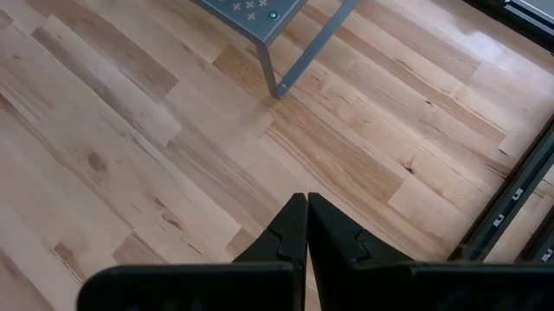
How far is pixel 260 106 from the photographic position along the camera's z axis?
365 mm

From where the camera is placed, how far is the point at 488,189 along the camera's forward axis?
1.065 feet

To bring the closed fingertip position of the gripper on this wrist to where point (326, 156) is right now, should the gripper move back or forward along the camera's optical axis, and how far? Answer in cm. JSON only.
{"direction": "forward", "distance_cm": 23.8}

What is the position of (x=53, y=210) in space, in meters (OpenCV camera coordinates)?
(-0.297, 0.069, 0.359)

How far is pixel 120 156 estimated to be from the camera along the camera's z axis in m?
0.366

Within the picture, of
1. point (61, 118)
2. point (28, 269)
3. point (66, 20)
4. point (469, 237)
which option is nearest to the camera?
point (469, 237)

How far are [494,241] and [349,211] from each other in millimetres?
157

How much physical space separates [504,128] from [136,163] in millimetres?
460

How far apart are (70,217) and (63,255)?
47 mm

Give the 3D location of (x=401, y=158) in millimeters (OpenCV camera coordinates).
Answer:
(143, 2, 339)

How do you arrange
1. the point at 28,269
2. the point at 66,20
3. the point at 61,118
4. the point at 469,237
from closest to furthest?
the point at 469,237 < the point at 28,269 < the point at 61,118 < the point at 66,20

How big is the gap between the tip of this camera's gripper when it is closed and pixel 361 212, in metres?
0.242

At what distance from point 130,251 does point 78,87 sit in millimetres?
241

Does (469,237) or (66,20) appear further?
(66,20)

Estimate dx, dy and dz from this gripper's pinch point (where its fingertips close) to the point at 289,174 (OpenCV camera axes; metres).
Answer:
(-0.002, 0.003, 0.237)

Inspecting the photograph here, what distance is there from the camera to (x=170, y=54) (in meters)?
0.389

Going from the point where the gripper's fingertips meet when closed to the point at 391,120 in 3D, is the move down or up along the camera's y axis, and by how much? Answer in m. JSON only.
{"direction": "up", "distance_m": 0.064}

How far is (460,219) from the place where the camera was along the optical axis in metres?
0.321

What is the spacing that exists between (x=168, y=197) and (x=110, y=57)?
0.727 feet

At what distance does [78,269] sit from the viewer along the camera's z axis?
34.3cm

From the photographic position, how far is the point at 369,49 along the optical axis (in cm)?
36.7

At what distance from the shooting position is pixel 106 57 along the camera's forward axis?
0.395 meters

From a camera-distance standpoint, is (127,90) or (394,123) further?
(127,90)

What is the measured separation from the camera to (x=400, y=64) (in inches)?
14.19

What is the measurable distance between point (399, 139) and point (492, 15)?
205 mm

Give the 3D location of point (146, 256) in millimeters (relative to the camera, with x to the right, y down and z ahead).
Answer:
(-166, 121, 340)
